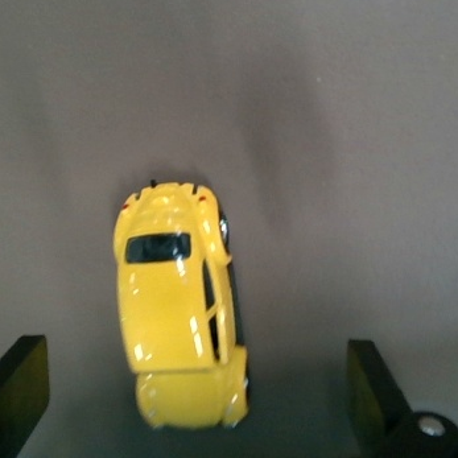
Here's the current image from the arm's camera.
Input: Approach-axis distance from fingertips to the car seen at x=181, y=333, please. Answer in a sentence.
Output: The forward offset of the car seen at x=181, y=333 from the gripper's fingertips along the gripper's pointing direction is 2.7 cm.
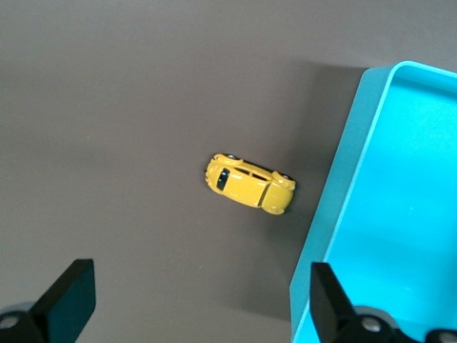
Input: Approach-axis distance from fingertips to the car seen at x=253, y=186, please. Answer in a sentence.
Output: The forward offset of the car seen at x=253, y=186 from the gripper's fingertips along the gripper's pointing direction is 24.7 cm.
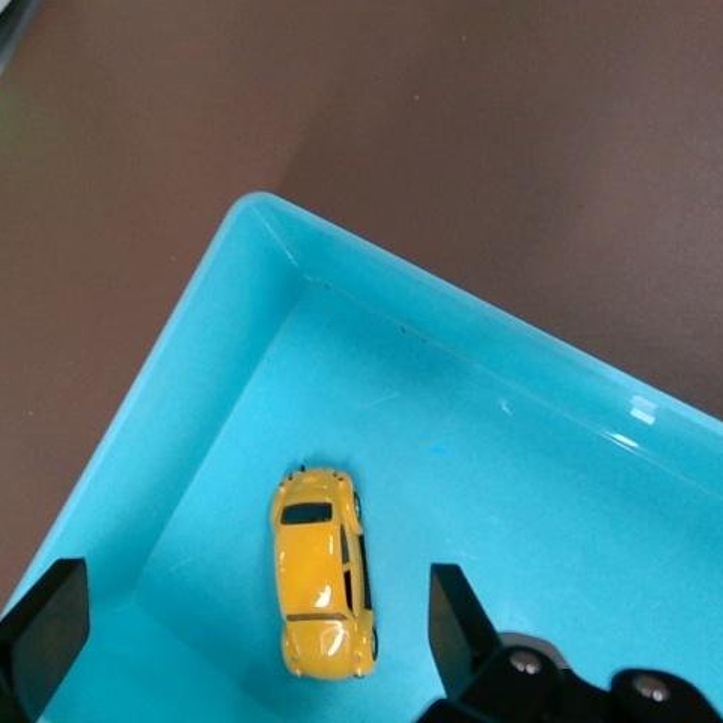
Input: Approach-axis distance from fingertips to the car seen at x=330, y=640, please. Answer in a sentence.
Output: The forward offset of the car seen at x=330, y=640 from the gripper's fingertips along the gripper's pointing direction is 10.9 cm.
